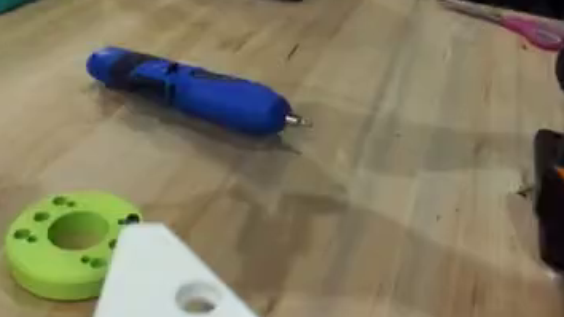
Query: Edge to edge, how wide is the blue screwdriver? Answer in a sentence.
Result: For the blue screwdriver, the width is 4.0 cm.
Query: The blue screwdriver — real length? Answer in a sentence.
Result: The object referred to as the blue screwdriver is roughly 22.0 cm long.
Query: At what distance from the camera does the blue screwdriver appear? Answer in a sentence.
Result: The distance between the lens and the blue screwdriver is 51.0 cm.
